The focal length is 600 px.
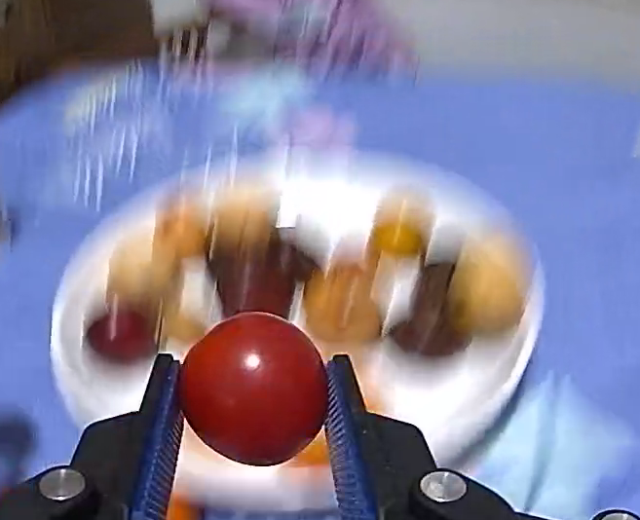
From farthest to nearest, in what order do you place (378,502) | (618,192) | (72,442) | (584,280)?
(618,192)
(584,280)
(72,442)
(378,502)

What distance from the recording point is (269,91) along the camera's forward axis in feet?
1.991

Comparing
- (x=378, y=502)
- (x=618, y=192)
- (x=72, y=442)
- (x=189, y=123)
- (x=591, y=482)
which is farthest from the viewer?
(x=189, y=123)

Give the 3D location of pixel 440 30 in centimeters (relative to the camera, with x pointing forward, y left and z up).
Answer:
(133.3, -29.6, 53.7)

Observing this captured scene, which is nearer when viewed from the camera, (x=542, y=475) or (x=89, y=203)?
(x=542, y=475)

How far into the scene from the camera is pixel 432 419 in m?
0.273

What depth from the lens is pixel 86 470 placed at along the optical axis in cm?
8.4

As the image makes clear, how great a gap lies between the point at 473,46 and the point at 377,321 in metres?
1.216

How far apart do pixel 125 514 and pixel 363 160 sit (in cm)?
43.6

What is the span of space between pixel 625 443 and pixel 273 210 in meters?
0.241

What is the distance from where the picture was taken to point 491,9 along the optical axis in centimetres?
126.7

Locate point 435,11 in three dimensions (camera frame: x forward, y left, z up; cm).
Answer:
(130.6, -28.3, 57.7)

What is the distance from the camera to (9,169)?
1.665 ft

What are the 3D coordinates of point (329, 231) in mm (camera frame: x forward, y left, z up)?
(396, -7, 19)

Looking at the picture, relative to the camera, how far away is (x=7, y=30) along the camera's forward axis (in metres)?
1.194

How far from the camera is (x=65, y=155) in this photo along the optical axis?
529 millimetres

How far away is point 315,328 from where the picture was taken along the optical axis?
298mm

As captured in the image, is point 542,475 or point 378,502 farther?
point 542,475

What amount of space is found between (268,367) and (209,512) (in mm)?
163

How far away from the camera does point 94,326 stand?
0.284m

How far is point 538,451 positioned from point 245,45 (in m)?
1.328

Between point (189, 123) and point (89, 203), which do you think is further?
point (189, 123)

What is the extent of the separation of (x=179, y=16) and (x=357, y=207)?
4.224 ft
